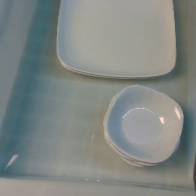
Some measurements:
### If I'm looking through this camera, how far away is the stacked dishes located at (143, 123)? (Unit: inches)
16.8 inches

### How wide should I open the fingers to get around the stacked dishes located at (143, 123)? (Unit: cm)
13.0 centimetres

